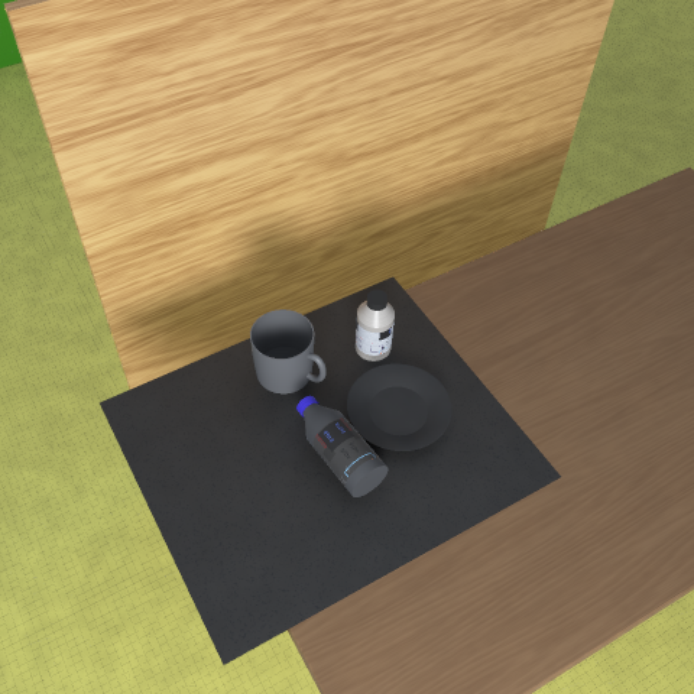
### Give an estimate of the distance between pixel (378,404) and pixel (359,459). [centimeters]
14.1 centimeters

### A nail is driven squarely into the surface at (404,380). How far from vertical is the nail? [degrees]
23°

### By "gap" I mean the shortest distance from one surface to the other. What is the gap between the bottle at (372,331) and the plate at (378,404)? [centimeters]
2.1 centimeters

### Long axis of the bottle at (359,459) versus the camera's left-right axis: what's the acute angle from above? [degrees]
54°

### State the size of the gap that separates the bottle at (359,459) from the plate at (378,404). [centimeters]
1.0 centimeters

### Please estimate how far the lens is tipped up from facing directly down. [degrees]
38°

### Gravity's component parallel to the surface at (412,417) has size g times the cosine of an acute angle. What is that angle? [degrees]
90°

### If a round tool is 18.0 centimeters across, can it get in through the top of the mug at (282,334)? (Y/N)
N

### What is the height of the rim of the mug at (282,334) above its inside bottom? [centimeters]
8.3 centimeters

